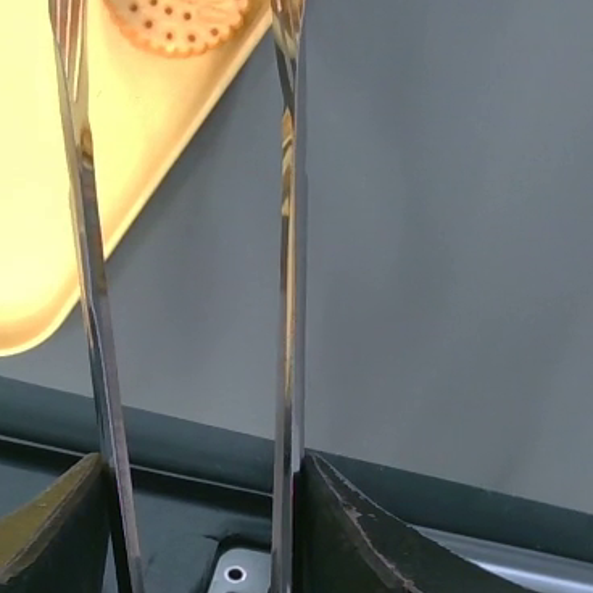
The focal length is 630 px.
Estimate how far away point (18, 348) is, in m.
0.23
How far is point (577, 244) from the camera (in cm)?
23.2
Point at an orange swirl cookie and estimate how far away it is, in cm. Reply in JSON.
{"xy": [171, 20], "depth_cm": 18.8}
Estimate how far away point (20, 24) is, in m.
0.20
